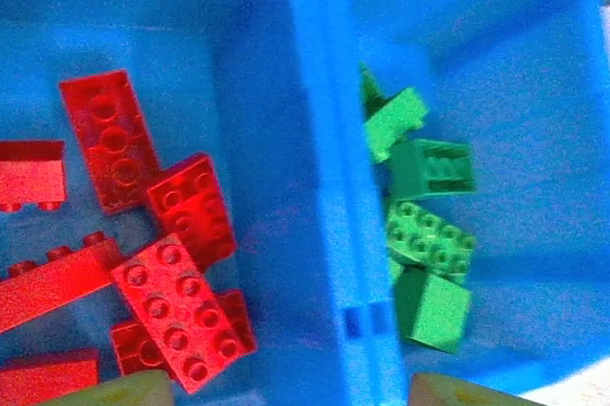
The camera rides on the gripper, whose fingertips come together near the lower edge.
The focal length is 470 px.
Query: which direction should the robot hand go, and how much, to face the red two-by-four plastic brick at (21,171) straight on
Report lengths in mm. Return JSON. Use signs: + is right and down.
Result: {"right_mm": -114, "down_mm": -3}
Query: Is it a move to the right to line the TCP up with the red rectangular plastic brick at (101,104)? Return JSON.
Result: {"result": false}
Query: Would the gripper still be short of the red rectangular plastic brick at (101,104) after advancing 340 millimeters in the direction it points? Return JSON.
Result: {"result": false}
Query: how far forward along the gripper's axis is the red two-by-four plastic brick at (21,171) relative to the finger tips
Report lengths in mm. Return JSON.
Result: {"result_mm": 116}
